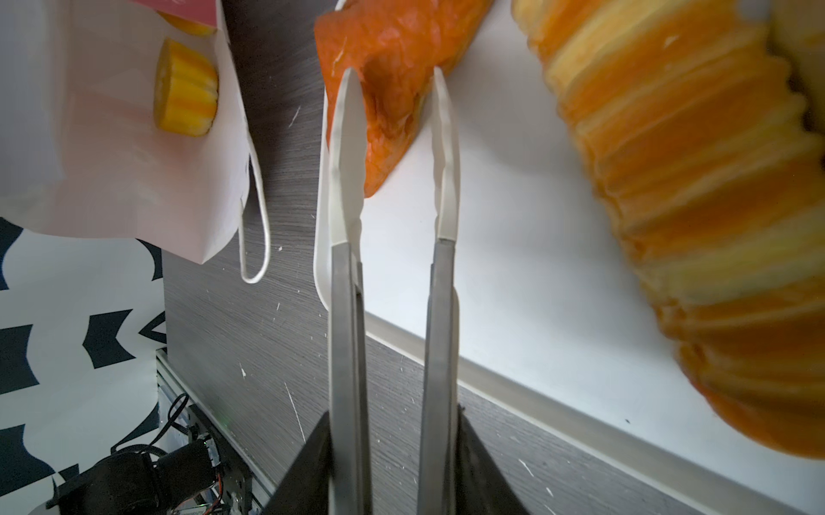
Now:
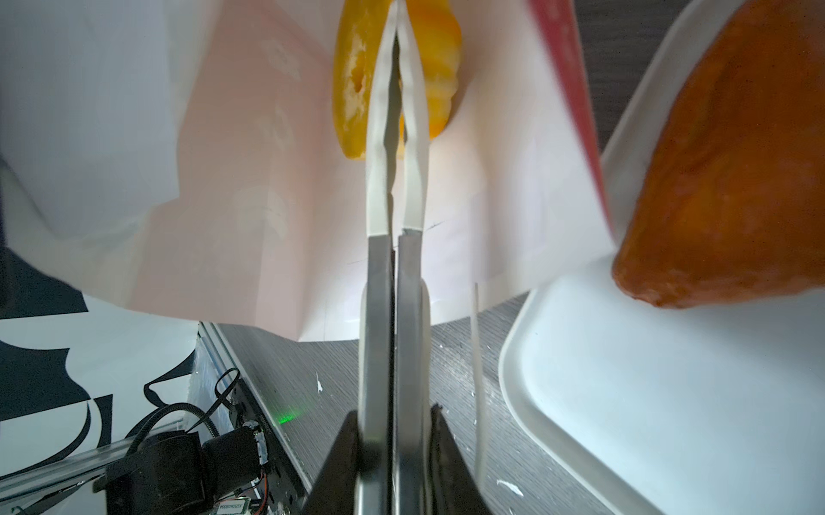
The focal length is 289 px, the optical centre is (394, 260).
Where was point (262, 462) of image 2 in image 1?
[215, 464]
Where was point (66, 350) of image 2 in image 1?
[22, 427]
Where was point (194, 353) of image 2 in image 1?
[157, 405]
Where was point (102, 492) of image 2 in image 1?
[55, 507]
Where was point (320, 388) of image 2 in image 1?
[244, 373]
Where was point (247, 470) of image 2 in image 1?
[200, 474]
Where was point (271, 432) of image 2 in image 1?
[221, 436]
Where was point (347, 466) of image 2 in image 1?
on the gripper
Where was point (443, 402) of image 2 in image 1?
[309, 332]
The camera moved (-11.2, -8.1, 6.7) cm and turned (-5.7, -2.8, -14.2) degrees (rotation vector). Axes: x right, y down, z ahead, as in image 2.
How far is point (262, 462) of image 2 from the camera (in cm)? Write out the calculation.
Same point in image 1: (215, 464)
Lens distortion: small, but non-square pixels can throw off triangulation
Depth ≈ 36.3 cm
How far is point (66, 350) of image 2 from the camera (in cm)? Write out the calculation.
Same point in image 1: (22, 427)
Lens distortion: small, but non-square pixels can throw off triangulation
Depth ≈ 45.9 cm
